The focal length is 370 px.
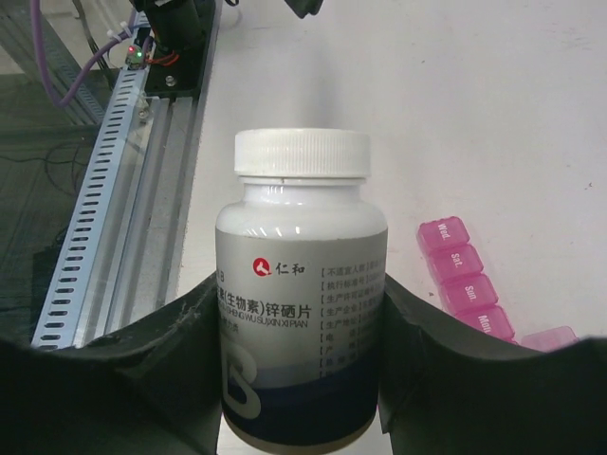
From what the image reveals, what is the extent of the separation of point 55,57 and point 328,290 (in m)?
0.943

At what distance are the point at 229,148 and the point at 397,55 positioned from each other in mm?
250

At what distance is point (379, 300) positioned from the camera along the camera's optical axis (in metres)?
0.108

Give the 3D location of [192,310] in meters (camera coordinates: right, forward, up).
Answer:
(-0.030, 0.097, -0.021)

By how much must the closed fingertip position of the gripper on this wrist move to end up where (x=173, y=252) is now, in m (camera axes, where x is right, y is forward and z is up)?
(-0.128, 0.213, -0.005)

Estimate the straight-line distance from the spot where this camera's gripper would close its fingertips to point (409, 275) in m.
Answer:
0.212

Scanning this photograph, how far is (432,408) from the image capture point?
6.9 centimetres

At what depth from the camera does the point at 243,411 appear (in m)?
0.100

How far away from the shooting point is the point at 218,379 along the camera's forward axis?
114 millimetres

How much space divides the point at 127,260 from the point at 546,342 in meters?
0.374

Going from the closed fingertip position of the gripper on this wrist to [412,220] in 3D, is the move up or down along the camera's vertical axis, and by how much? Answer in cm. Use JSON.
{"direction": "up", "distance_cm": 2.7}

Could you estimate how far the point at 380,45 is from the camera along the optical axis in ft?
1.583

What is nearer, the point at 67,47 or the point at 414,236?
the point at 414,236

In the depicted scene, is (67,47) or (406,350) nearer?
(406,350)

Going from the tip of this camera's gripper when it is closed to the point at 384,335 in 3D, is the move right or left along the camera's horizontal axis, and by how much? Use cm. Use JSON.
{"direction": "right", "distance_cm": 2.5}

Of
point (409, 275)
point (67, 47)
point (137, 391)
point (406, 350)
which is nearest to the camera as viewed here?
point (137, 391)

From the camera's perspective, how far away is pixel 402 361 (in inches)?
3.56

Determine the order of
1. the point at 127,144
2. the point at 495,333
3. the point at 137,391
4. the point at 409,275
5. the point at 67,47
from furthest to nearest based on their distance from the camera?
the point at 67,47 → the point at 127,144 → the point at 409,275 → the point at 495,333 → the point at 137,391

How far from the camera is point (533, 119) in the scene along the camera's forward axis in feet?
1.351

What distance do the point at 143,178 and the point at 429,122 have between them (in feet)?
1.072

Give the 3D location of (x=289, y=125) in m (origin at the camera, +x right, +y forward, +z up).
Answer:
(-0.018, 0.427, 0.121)

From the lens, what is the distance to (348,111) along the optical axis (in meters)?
0.432

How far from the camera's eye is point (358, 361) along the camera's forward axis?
3.94 inches

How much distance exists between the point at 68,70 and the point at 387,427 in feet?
3.186

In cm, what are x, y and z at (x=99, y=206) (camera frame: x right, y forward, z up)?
(-22.1, 39.3, 2.6)

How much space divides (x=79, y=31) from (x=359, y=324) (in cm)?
85.8

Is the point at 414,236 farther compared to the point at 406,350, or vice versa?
the point at 414,236
